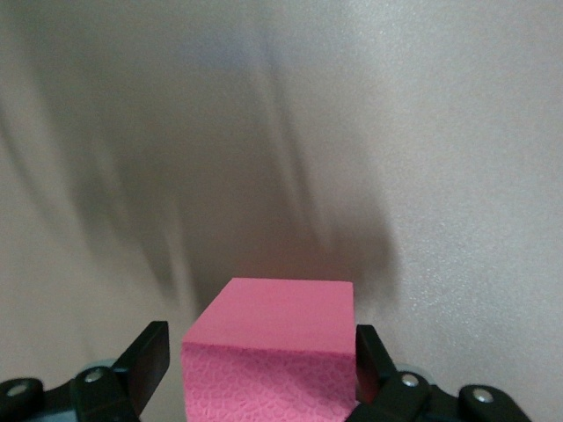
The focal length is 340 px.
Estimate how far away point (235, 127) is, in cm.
16.0
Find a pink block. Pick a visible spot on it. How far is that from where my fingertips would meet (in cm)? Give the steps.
Where the fingertips would meet: pixel (262, 343), depth ≈ 16.4 cm
Pink block: pixel (268, 353), depth ≈ 11.0 cm
Forward = object depth − fingertip depth = 11.0 − 16.4 = -5.4 cm
Right of the fingertips ≈ 0.5 cm
Down from the fingertips ≈ -1.7 cm
Total distance = √(forward² + right² + down²) = √((-5.4)² + 0.5² + (-1.7)²) = 5.7 cm
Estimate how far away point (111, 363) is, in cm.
19.6
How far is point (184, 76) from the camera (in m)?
0.159
